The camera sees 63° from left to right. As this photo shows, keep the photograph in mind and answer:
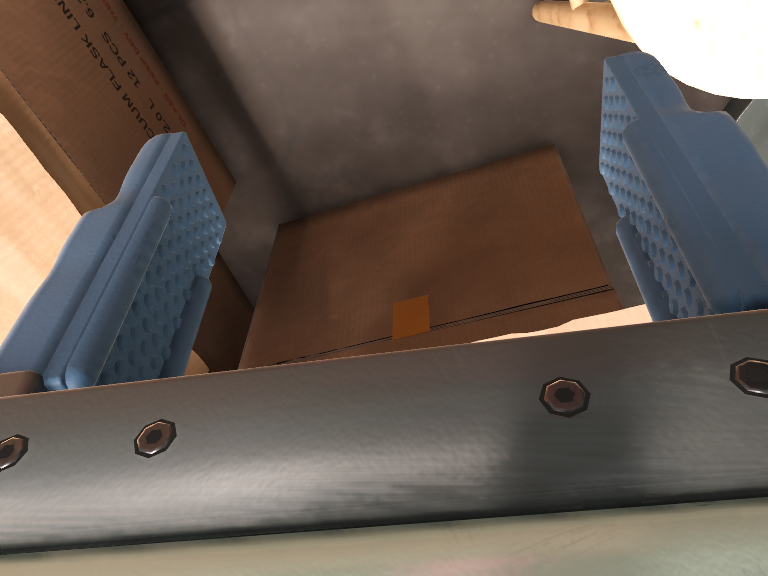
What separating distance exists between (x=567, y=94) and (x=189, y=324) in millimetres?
923

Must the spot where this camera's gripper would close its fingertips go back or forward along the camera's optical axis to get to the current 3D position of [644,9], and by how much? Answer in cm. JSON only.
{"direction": "forward", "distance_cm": 29.5}

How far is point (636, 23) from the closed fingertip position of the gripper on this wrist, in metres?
0.384

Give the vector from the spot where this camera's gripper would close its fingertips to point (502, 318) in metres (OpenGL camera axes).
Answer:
(0.137, -0.069, -0.588)

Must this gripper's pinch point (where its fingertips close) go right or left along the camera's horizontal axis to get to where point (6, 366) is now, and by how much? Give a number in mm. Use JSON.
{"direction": "left", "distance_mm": 61}

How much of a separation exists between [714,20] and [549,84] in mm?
499

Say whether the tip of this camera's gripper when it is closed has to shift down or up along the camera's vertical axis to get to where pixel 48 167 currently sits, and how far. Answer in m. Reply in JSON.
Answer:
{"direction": "up", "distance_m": 0.090}

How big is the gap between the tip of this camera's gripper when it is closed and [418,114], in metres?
0.856

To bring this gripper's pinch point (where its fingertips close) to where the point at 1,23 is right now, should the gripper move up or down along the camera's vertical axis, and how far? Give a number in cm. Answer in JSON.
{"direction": "up", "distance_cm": 23.7}

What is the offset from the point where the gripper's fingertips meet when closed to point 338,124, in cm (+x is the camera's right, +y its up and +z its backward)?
(-7.4, 22.4, -83.5)

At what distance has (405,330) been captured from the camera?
30.62 inches

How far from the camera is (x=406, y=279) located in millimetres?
858

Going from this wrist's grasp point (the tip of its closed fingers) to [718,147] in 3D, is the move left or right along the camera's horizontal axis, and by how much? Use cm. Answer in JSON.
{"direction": "right", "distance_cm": 5.1}

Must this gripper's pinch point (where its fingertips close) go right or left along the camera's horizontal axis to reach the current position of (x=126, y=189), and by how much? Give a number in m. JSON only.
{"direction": "left", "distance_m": 0.057}

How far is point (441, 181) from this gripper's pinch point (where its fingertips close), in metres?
0.892

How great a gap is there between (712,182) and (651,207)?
0.017 metres

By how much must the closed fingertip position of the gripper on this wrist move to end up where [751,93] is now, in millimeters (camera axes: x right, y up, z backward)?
(280, 116, -331)

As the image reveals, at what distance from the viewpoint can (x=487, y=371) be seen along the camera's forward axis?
0.066 m

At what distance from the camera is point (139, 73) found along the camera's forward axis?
33.96 inches

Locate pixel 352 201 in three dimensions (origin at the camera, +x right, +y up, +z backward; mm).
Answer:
(-54, 148, -1073)
